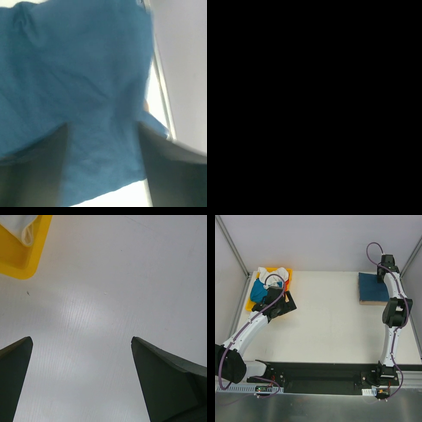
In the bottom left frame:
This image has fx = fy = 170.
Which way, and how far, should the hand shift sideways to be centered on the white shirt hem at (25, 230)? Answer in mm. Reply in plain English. Compared with the fingertips, the white shirt hem at (25, 230) sits off to the side by 71 millimeters left.
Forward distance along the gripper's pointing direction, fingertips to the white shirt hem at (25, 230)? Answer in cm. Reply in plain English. Projected onto the approach axis, the distance from the fingertips to the white shirt hem at (25, 230) comes to 14.9 centimeters.
